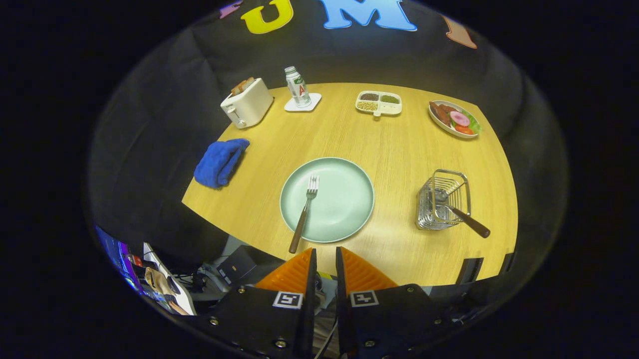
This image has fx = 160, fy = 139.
I'd like to know the width of the pale green plate.
A) 15.6 inches
B) 4.3 inches
C) 8.2 inches
C
Estimate the true distance between the fork at pixel column 304, row 212 and the bottle at pixel column 297, row 87.
A) 19.3 inches
B) 73.4 inches
C) 37.6 inches
D) 143.0 inches
A
Tell me which of the pale green plate and the bottle sits nearer to the lens.
A) the bottle
B) the pale green plate
B
Which one is less deep in the scene, the blue cloth or the fork?
A) the fork
B) the blue cloth
A
How much distance separates the camera from the white toaster?
A) 19.3 inches
B) 34.5 inches
A
